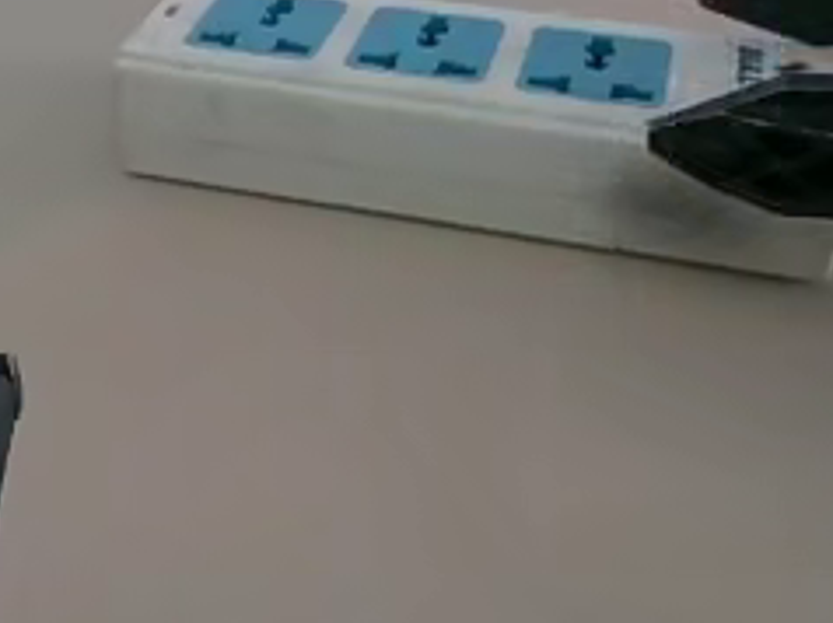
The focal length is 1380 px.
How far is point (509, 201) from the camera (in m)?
0.313
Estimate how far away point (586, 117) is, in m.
0.295
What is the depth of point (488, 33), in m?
0.323
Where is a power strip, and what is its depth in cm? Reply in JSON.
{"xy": [467, 117], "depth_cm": 30.1}
